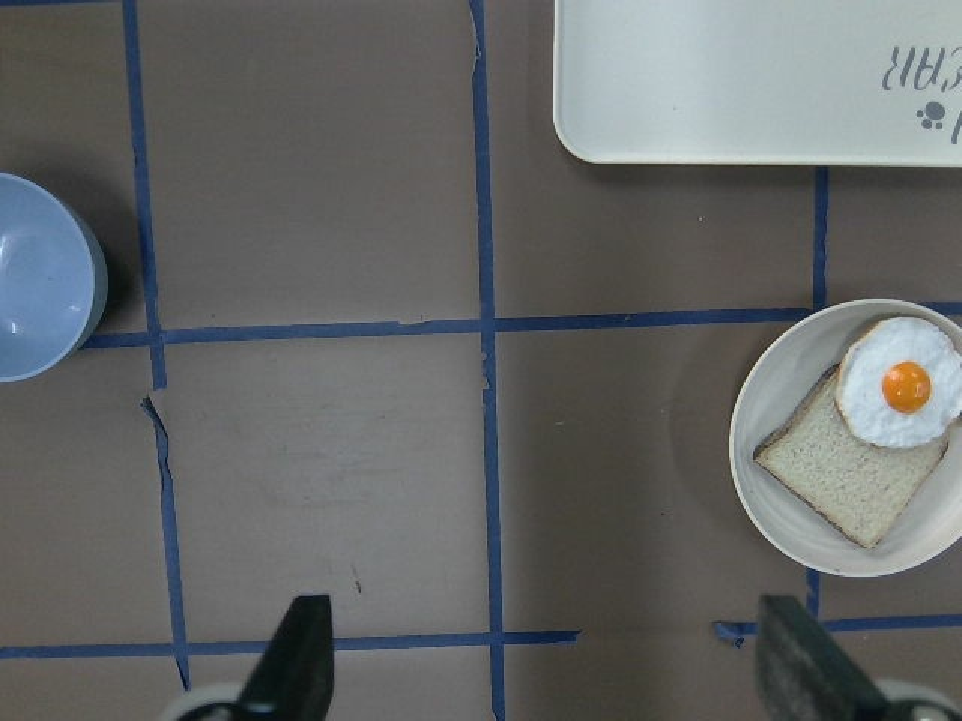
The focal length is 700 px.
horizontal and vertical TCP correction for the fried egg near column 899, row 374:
Right: 27.3 cm, then up: 1.5 cm
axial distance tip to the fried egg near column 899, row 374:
32.1 cm
